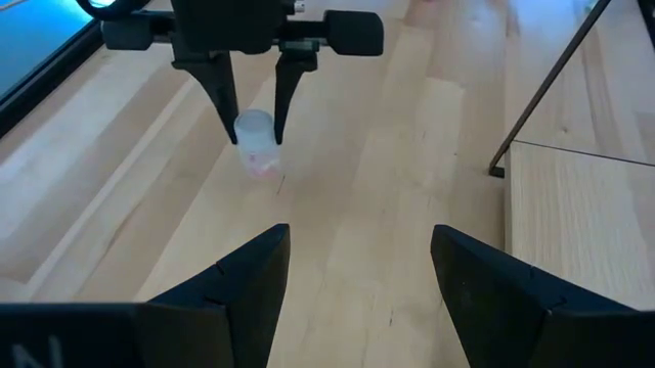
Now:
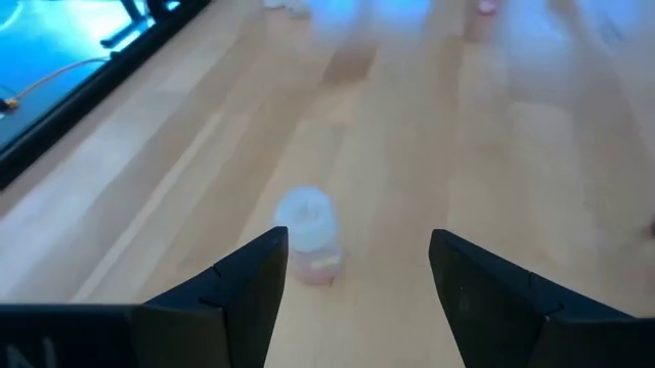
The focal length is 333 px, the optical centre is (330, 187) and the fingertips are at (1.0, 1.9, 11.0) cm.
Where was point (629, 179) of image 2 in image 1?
[487, 138]
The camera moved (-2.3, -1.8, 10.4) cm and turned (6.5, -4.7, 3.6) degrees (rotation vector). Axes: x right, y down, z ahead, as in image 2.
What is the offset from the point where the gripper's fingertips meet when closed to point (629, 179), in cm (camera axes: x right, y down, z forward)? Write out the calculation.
In image 1: (487, 138)
Lens distortion: small
With the camera's turn undone = (487, 138) rotated by (-6.5, 4.7, -3.6) degrees = (517, 164)
Shift in x = 517 - 629 = -112 px
Pixels from centre = 517 - 330 = 187 px
Depth = (focal length * move right - pixels from centre * move ahead) / shift = (333 * (-2.3) - 187 * 10.4) / (-112) = (-765.9 - 1944.8) / (-112) = -2710.7 / (-112) = 24.2 cm
Right of the camera ≈ 22.1 cm
Down from the camera ≈ -0.6 cm
From the fingertips = (right, down, depth) - fingertips = (22.1, -0.6, 24.2) - (1.0, 1.9, 11.0) = (21.1, -2.5, 13.2) cm
Between the fingers? no
